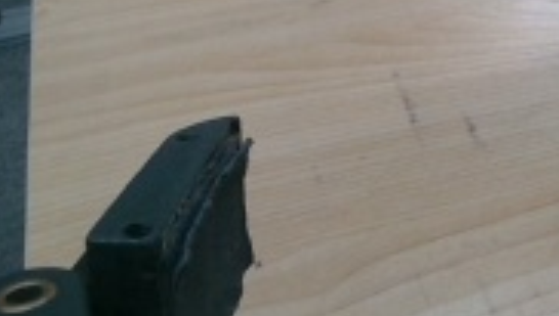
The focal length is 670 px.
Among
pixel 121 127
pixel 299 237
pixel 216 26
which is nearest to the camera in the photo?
pixel 299 237

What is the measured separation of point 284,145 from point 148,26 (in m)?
0.098

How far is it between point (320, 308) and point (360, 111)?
0.281 ft

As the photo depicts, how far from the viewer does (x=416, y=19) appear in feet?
0.977

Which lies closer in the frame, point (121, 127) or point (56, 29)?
point (121, 127)

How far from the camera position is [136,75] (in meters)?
0.296

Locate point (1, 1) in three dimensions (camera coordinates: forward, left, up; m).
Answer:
(1.309, 0.516, 0.296)

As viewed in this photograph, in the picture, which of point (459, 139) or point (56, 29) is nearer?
point (459, 139)

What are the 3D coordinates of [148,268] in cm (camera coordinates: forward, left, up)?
(7.3, 1.3, -1.2)

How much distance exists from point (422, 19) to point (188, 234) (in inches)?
9.53

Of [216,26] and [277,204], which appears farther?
[216,26]

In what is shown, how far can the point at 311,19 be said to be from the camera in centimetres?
30.5

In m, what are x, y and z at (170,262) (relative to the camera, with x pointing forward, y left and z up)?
(0.075, 0.011, -0.011)

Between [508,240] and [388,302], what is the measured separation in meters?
0.048

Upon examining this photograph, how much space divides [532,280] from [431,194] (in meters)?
0.047

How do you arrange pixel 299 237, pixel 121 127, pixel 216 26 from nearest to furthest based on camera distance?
pixel 299 237 → pixel 121 127 → pixel 216 26

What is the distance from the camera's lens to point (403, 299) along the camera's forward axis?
0.219m

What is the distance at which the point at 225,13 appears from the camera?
0.314 metres

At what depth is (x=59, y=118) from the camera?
28.5 cm

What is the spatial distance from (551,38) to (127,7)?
0.647ft

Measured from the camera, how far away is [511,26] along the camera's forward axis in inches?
11.39

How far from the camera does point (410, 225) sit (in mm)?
234

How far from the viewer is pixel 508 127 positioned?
0.255 metres
